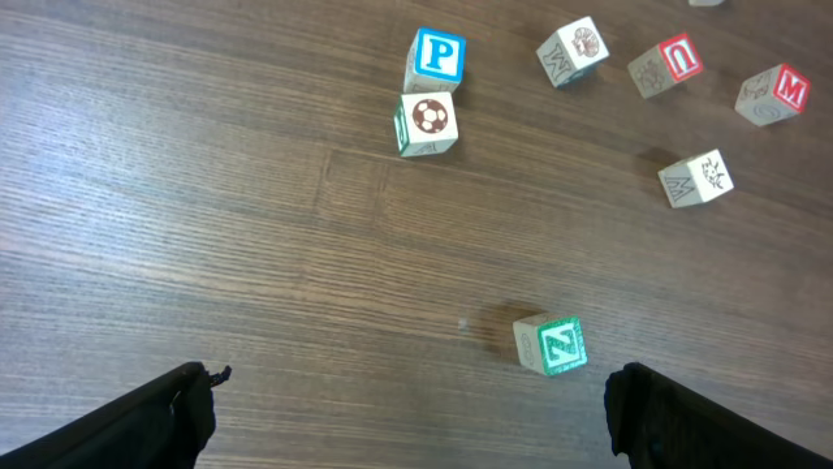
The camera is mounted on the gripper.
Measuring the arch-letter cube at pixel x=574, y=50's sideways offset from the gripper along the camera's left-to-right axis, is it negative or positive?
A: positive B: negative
A
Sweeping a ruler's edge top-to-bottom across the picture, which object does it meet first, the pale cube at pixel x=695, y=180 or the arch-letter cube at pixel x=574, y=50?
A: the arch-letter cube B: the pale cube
A
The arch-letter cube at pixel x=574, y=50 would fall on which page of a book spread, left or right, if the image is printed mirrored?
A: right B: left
B
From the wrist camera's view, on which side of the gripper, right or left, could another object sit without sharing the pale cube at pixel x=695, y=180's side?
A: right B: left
B
